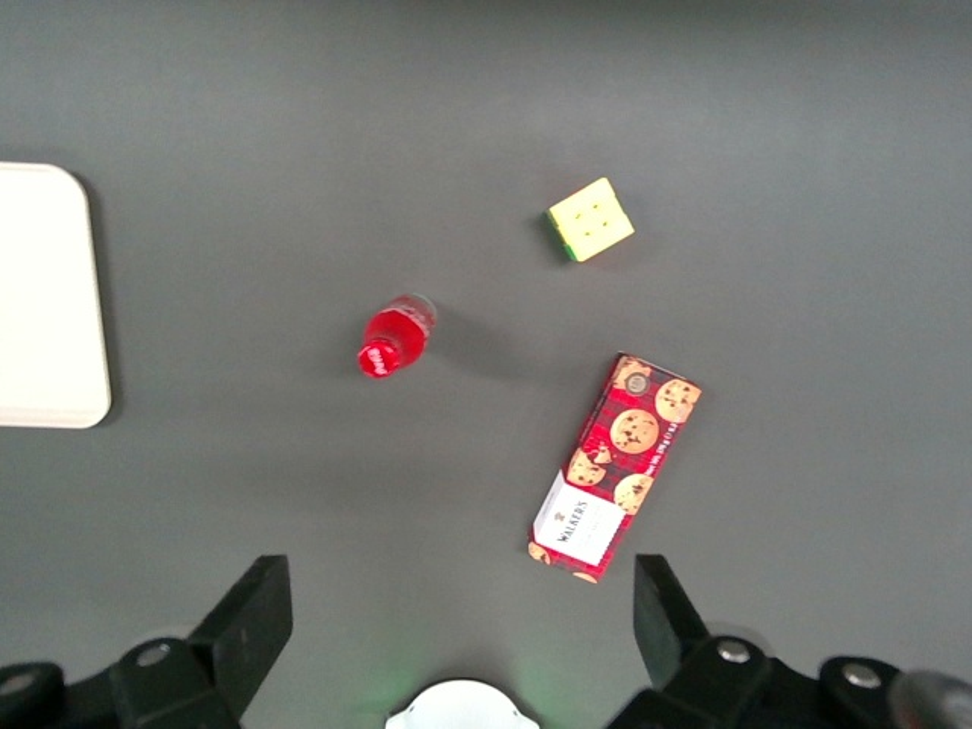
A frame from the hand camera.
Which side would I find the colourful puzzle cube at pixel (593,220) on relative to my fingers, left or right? Right, that's it.
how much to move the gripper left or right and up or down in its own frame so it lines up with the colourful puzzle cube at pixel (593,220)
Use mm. Move the gripper 98 mm to the right and 134 mm up.
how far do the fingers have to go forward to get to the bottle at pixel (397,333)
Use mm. 318 mm ahead.
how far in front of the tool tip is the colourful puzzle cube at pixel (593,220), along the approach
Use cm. Roughly 39.6 cm ahead of the tips.
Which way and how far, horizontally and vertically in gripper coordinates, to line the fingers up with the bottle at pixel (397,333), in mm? In the gripper frame, pointing the fingers straight at the bottle at pixel (397,333) calls for a shift of 68 mm to the left and 38 mm up.
